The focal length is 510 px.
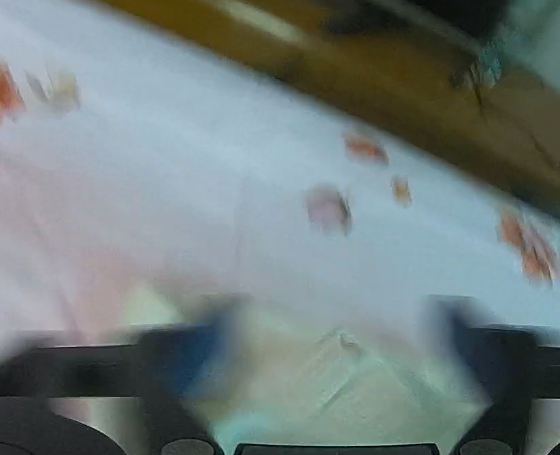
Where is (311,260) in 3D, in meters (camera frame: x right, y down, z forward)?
(0.017, 0.017, 0.270)

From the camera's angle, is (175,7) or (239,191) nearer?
(239,191)

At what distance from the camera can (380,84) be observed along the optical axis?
0.627 m

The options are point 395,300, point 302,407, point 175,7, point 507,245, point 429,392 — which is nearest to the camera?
point 302,407

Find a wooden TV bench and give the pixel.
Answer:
(268, 38)

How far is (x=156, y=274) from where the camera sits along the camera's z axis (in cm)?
22.6

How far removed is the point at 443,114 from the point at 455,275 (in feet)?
1.293

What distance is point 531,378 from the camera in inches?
3.09

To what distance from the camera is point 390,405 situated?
218mm

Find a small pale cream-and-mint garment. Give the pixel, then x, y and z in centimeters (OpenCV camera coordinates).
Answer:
[339, 375], at (2.5, 6.6, 22.1)

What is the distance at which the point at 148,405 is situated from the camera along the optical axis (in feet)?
0.252

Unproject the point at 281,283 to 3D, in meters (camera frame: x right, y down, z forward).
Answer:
(0.000, 0.028, 0.251)

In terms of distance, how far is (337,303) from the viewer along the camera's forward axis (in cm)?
25.5

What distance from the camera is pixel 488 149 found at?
631 millimetres

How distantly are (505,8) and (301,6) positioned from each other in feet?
1.014

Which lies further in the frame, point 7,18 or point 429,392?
point 7,18

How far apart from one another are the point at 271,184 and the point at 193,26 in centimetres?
44.5

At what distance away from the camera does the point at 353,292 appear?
0.865ft

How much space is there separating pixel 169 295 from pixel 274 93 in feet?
0.644
